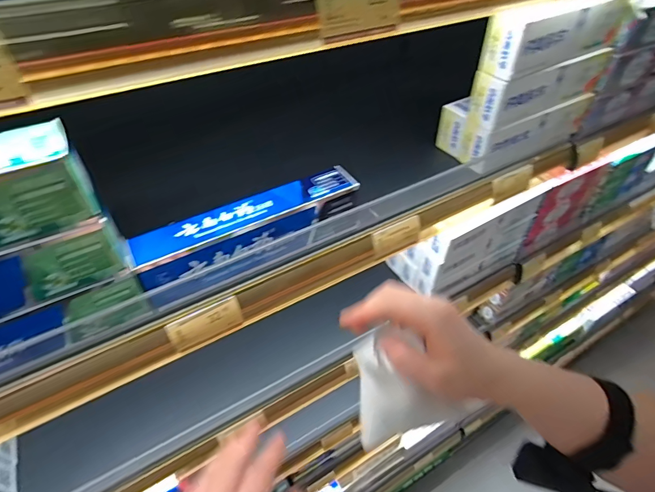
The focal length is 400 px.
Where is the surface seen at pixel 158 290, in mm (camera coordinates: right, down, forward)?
(-146, 39, 357)

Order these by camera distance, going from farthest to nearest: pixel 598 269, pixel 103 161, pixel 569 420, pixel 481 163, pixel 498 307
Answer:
1. pixel 598 269
2. pixel 498 307
3. pixel 103 161
4. pixel 481 163
5. pixel 569 420

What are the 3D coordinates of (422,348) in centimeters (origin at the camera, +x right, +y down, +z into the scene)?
(7.7, 8.3, 32.3)

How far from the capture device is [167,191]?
2.405ft

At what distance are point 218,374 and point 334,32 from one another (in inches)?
24.07

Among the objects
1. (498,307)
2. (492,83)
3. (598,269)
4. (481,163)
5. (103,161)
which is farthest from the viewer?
(598,269)

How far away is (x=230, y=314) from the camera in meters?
0.40

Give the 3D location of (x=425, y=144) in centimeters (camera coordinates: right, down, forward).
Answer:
(13.4, -13.8, 54.2)

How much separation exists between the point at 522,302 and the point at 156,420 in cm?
82.9

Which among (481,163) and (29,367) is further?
(481,163)

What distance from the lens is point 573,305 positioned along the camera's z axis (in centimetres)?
137.8

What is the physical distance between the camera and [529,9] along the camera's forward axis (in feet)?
1.21

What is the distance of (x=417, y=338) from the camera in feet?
1.07

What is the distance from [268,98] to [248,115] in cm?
4.6

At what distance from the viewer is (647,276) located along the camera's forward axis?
1808mm

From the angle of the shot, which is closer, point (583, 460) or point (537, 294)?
point (583, 460)

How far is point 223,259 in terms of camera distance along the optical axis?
0.37m

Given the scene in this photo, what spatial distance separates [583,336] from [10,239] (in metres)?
1.76

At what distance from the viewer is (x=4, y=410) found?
341mm

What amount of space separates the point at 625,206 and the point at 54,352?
3.662 feet

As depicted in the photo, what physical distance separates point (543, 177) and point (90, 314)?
666 mm

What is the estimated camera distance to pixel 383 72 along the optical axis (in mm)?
527

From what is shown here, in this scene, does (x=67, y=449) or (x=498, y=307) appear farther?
(x=498, y=307)
